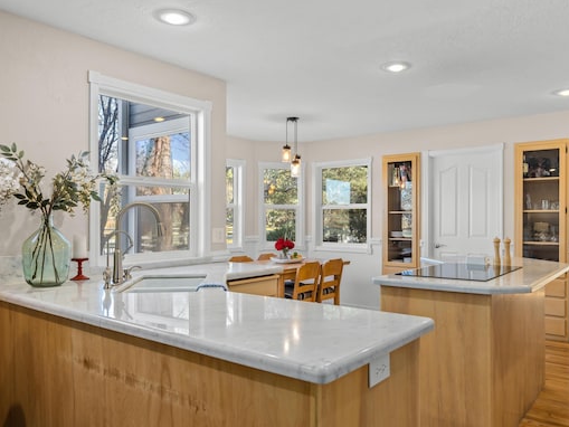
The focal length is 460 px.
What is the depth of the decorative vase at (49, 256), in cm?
232.0
